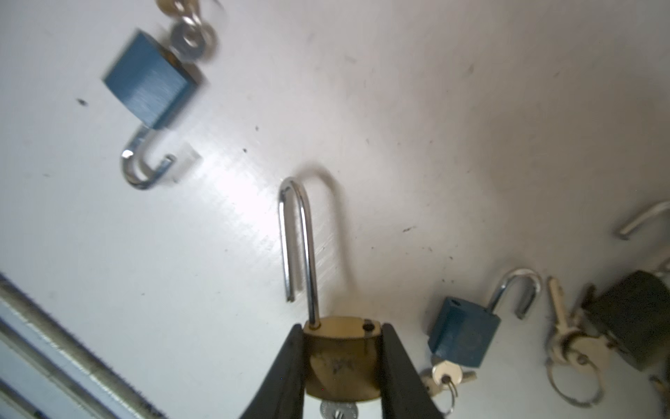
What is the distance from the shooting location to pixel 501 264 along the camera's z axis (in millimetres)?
108

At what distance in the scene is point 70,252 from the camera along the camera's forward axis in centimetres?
11.4

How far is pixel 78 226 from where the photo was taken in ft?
0.37

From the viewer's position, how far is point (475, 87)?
9.6 cm

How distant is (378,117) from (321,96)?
0.99 inches

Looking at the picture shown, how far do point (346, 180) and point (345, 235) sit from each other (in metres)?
0.02

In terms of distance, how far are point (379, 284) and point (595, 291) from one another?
0.10 metres

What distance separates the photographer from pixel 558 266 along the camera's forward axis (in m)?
0.11

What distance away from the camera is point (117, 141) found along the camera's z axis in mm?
104

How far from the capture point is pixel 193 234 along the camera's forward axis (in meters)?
0.11

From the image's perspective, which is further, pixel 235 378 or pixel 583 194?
pixel 235 378

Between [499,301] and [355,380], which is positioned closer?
[355,380]

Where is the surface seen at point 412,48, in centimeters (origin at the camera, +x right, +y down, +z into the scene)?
(2.8, -5.9, 9.4)

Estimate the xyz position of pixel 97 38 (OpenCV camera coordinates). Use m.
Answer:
(-0.102, -0.064, 0.098)

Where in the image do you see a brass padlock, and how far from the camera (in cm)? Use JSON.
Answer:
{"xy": [340, 359], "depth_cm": 8.4}

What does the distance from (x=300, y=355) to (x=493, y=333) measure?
0.09 m

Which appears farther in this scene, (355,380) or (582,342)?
(582,342)

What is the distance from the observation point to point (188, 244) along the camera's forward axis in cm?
11.1
